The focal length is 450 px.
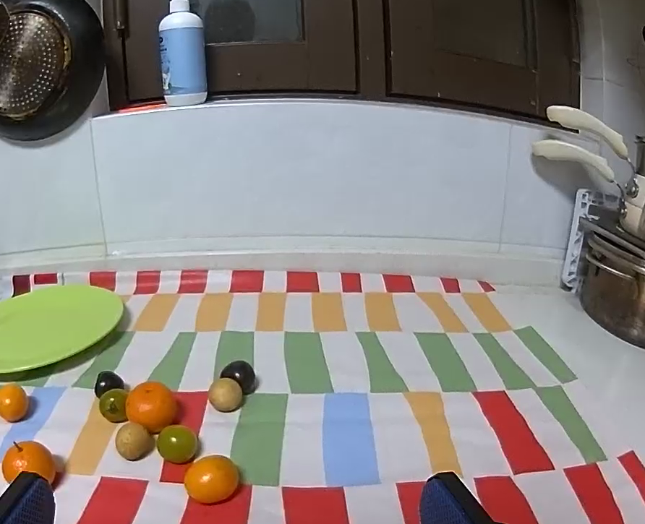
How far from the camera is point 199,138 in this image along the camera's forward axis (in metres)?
0.560

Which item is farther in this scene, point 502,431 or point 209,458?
point 502,431

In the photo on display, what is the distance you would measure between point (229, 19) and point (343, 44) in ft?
0.550

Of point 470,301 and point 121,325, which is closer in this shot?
point 121,325

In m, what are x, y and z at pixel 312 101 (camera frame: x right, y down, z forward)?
(-0.006, -0.215, 0.571)

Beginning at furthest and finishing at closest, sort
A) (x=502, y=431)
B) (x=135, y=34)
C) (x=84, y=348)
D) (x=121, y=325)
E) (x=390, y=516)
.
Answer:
(x=135, y=34)
(x=121, y=325)
(x=84, y=348)
(x=502, y=431)
(x=390, y=516)

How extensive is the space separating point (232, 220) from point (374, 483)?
0.418 metres

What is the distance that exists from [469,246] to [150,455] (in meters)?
0.533

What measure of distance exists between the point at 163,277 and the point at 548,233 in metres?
0.598

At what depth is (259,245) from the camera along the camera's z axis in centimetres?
61.5

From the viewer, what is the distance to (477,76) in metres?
0.635

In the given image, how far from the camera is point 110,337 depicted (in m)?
0.450

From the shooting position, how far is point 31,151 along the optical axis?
0.527 m

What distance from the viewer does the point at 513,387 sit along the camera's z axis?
0.399m

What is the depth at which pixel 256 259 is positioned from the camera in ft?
1.995

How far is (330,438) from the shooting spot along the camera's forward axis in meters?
0.321

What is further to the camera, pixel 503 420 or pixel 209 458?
pixel 503 420

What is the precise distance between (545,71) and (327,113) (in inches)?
15.87

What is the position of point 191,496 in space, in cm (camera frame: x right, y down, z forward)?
(-7.9, 14.7, 24.3)

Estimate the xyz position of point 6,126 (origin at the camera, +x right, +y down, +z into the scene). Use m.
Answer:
(-0.417, -0.212, 0.483)

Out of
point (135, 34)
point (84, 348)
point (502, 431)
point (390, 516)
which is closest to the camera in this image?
point (390, 516)

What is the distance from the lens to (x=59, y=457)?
26.8cm

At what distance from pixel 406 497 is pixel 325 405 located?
0.116 meters
